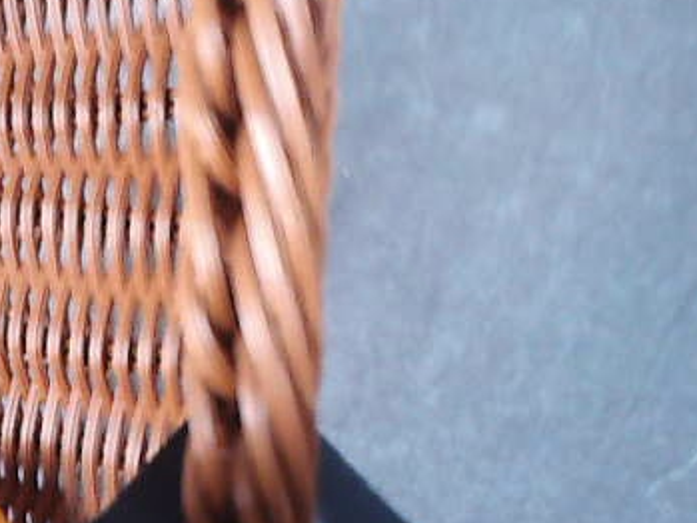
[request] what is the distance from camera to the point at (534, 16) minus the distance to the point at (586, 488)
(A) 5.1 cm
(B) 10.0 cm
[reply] A
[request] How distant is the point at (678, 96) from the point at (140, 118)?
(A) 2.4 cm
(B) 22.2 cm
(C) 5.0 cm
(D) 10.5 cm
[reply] B
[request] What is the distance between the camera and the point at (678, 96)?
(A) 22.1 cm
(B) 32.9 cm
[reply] B
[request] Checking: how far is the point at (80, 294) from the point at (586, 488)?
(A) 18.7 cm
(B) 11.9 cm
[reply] A
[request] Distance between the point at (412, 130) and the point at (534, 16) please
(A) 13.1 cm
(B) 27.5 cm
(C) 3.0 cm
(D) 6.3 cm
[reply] D
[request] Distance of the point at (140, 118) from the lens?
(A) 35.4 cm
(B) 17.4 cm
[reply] B
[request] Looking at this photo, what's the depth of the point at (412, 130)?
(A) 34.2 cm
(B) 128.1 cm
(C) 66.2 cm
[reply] A
